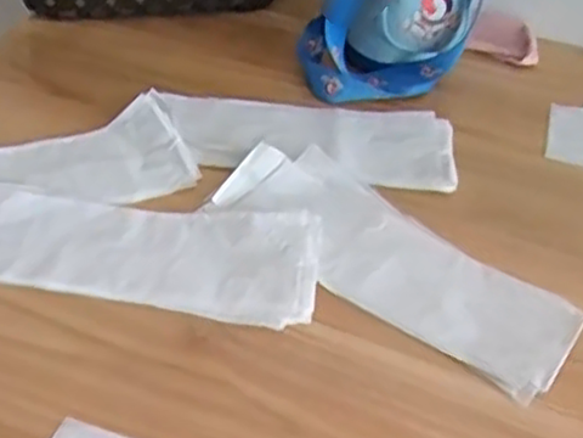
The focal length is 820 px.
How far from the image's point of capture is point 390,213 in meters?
0.608

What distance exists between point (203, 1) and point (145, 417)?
445mm

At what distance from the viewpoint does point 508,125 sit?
0.703 meters

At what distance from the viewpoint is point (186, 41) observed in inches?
31.01

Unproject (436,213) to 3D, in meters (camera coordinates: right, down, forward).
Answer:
(0.110, -0.004, 0.620)

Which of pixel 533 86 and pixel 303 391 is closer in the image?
pixel 303 391

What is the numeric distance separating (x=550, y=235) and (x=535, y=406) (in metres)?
0.166

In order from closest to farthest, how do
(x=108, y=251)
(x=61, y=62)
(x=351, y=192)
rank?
(x=108, y=251) → (x=351, y=192) → (x=61, y=62)

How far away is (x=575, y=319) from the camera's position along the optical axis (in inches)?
21.22

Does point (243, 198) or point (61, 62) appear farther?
point (61, 62)

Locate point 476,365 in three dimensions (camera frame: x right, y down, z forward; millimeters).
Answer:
(116, 91, 513)

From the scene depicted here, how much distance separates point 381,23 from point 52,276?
1.104 ft

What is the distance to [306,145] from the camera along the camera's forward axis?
65.2 centimetres

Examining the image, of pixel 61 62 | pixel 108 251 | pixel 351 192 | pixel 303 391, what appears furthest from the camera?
pixel 61 62

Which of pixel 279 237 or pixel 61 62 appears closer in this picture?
pixel 279 237

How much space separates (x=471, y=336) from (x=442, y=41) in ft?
0.944

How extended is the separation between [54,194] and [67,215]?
0.026m

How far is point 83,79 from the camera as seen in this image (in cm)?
72.2

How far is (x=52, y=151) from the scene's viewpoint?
626 mm

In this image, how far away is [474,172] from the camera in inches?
25.89

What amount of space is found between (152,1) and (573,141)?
0.404 m

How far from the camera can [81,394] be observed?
481mm

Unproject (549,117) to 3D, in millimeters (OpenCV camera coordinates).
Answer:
(226, -89, 719)
